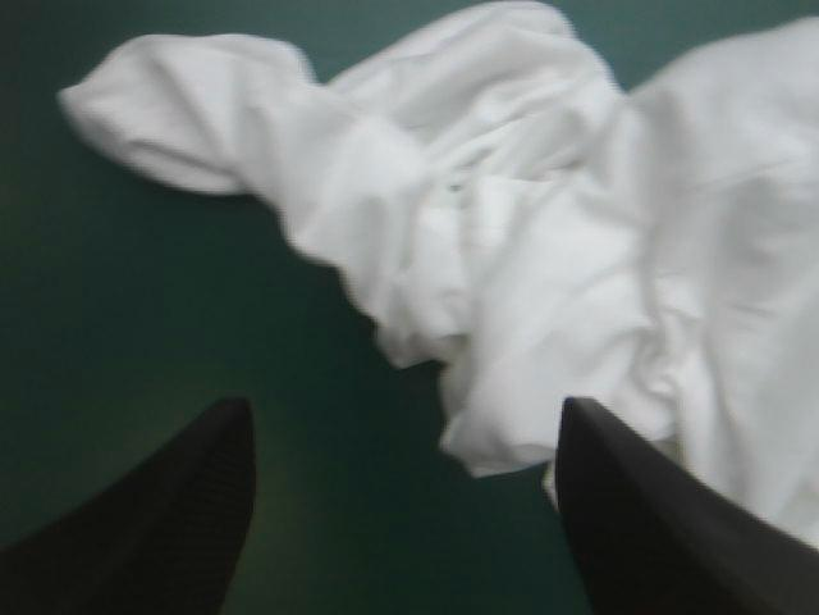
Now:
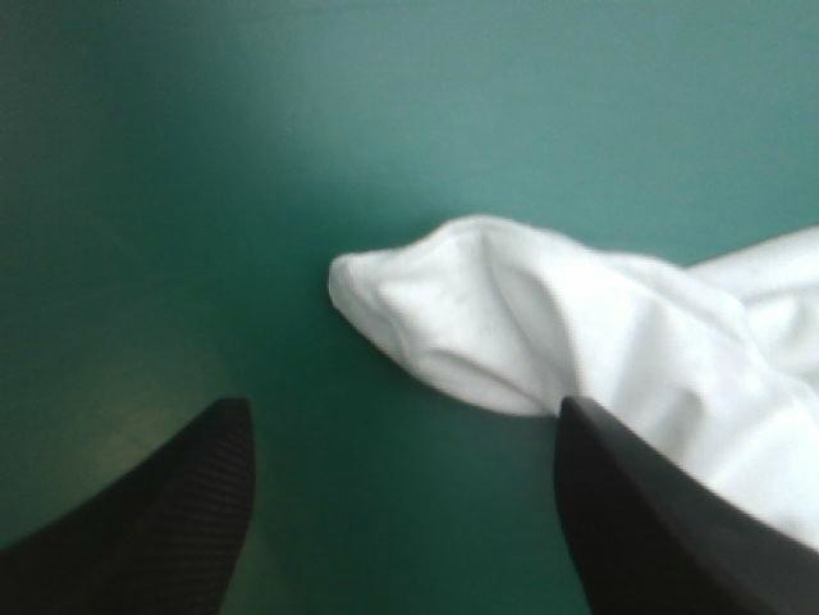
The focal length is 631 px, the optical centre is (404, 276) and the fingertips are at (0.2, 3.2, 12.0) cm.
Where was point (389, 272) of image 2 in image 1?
[87, 89]
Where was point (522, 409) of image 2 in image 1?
[222, 185]
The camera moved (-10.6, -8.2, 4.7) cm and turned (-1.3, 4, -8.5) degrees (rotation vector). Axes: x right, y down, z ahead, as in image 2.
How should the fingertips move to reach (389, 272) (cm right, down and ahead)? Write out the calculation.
Match in image 1: (87, 89)
Lens distortion: small
Corrected for the turn = (87, 89) rotated by (1.3, -4, 8.5) degrees = (61, 16)
Disparity in x = 61 - 389 = -328 px
Pixels from centre = 61 - 404 = -343 px
Depth = (focal length * move right - pixels from centre * move ahead) / disparity = (631 * (-10.6) - (-343) * 4.7) / (-328) = (-6688.6 - (-1612.1)) / (-328) = -5076.5 / (-328) = 15.5 cm
Right of the camera = (x - centre x) * depth / focal length = (389 - 404) * 15.5 / 631 = -0.4 cm
Down from the camera = (y - centre y) * depth / focal length = (272 - 276) * 15.5 / 631 = -0.1 cm
Offset = (right, down, depth) - fingertips = (-0.4, -0.1, 15.5) - (0.2, 3.2, 12.0) = (-0.6, -3.3, 3.5) cm
Between the fingers? no
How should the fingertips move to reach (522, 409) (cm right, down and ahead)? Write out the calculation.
Match in image 1: (222, 185)
Lens distortion: small
Corrected for the turn = (222, 185) rotated by (1.3, -4, 8.5) degrees = (190, 138)
Disparity in x = 190 - 522 = -332 px
Pixels from centre = 190 - 404 = -214 px
Depth = (focal length * move right - pixels from centre * move ahead) / disparity = (631 * (-10.6) - (-214) * 4.7) / (-332) = (-6688.6 - (-1005.8)) / (-332) = -5682.8 / (-332) = 17.1 cm
Right of the camera = (x - centre x) * depth / focal length = (522 - 404) * 17.1 / 631 = 3.2 cm
Down from the camera = (y - centre y) * depth / focal length = (409 - 276) * 17.1 / 631 = 3.6 cm
Offset = (right, down, depth) - fingertips = (3.2, 3.6, 17.1) - (0.2, 3.2, 12.0) = (3.0, 0.4, 5.1) cm
Between the fingers? no
